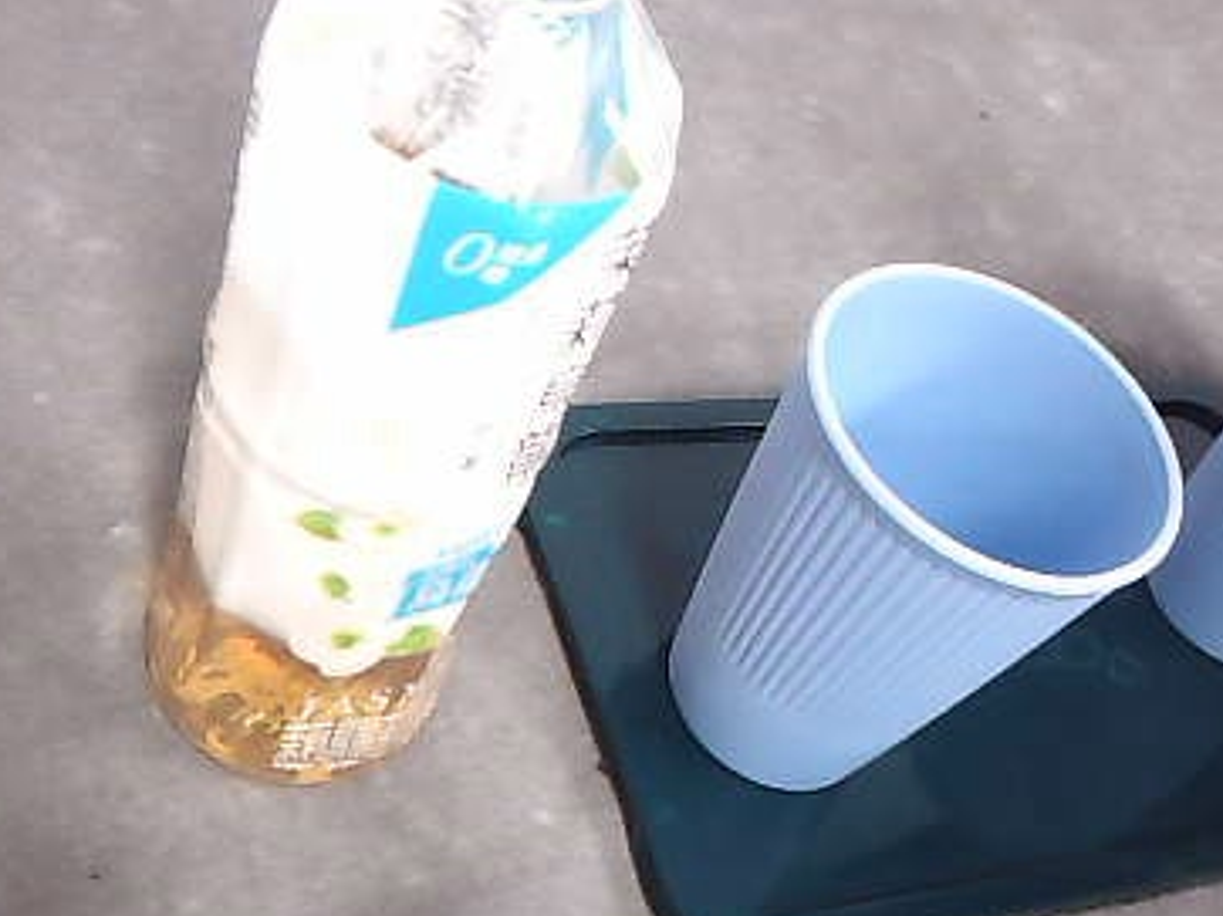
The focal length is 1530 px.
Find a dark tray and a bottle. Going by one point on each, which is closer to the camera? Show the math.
Dark tray: at (1123, 768), depth ≈ 40.8 cm
Bottle: at (467, 96), depth ≈ 20.1 cm
Compare the depths: 20.1 < 40.8
Closer to the camera: bottle
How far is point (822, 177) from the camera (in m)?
0.52
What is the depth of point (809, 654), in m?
0.32
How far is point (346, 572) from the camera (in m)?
0.27
